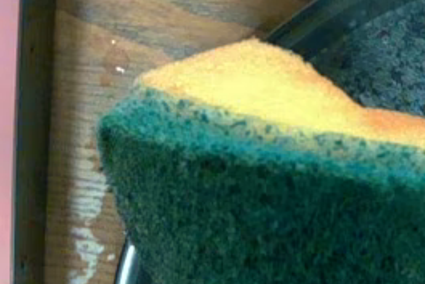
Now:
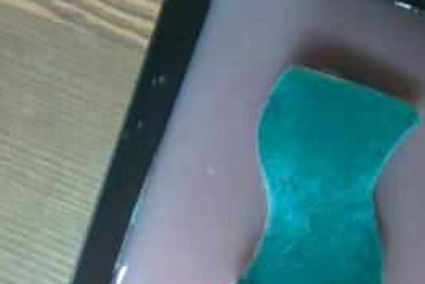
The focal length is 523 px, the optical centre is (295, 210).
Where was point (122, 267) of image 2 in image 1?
out of view
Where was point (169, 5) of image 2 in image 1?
out of view
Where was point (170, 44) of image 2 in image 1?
out of view
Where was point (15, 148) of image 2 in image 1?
out of view
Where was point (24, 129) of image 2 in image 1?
out of view
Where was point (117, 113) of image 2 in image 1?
out of view
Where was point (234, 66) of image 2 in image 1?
out of view
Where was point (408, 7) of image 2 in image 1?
out of view
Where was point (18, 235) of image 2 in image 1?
out of view
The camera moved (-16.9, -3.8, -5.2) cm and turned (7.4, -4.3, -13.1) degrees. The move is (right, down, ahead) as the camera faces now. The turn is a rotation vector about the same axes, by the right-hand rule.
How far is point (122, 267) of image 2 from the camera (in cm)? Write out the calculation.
Match in image 1: out of view, so can't triangulate
Depth ≈ 27.6 cm
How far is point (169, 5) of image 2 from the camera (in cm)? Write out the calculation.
Match in image 1: out of view, so can't triangulate
Depth ≈ 21.7 cm
